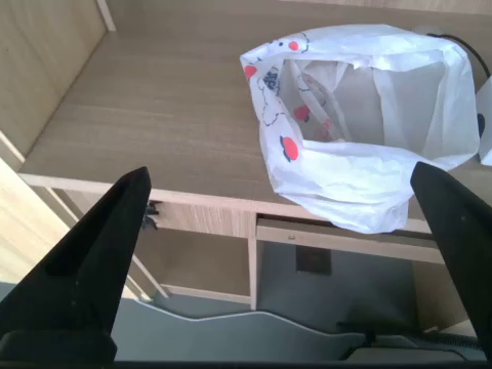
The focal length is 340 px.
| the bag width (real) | 0.28 m |
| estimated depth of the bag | 0.48 m |
